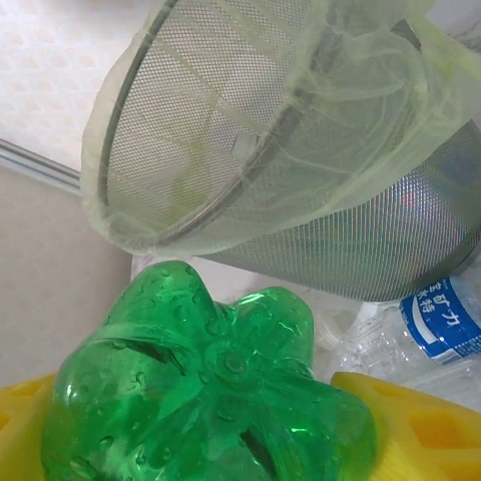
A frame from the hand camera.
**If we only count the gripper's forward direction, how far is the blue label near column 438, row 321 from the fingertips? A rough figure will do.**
Projected onto the approach axis, the distance from the fingertips to the blue label near column 438, row 321 comes to 19 cm.

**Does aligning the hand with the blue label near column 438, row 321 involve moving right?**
Yes

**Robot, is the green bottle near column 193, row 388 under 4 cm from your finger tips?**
Yes

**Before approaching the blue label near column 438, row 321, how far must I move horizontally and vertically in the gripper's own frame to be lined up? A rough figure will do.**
Aligning the claw with the blue label near column 438, row 321 in the gripper frame takes 18 cm to the right and 11 cm down.

